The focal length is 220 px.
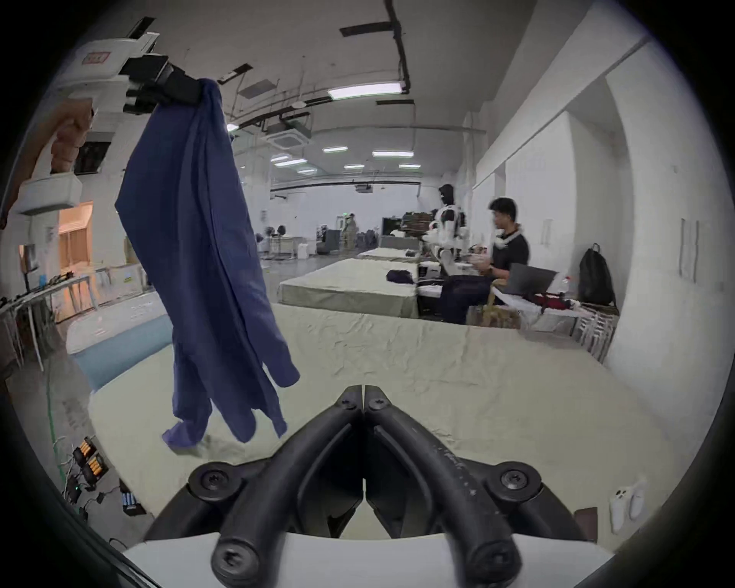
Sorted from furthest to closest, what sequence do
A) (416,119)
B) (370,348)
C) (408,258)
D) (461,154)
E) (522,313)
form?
(461,154), (416,119), (408,258), (522,313), (370,348)

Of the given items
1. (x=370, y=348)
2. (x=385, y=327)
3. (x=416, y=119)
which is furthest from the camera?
(x=416, y=119)

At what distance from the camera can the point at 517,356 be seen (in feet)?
2.50

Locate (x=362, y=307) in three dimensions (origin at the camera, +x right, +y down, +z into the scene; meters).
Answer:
(-0.041, 0.098, 1.633)

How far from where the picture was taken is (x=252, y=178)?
22.602 ft

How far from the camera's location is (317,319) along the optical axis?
108.0 cm

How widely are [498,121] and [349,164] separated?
5.68 m

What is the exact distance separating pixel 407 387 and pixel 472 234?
5163mm

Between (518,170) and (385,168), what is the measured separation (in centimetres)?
622.7

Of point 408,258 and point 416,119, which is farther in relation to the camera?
point 416,119

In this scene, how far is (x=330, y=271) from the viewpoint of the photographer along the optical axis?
2.33m

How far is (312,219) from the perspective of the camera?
7.46 metres

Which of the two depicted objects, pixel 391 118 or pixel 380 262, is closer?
pixel 380 262

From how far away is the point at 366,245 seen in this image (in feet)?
25.75

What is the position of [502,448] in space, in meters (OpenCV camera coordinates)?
(0.326, 0.371, 0.371)

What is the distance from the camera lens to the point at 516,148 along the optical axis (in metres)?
2.10

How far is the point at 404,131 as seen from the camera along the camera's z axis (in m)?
5.65

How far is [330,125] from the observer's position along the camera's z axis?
5.56 meters

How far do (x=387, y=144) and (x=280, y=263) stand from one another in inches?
216.23

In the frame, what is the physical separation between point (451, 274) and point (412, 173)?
259.37 inches

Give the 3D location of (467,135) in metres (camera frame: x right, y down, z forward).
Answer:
(3.094, -4.941, 5.109)

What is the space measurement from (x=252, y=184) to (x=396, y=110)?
228.81 inches

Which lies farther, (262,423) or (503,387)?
(503,387)
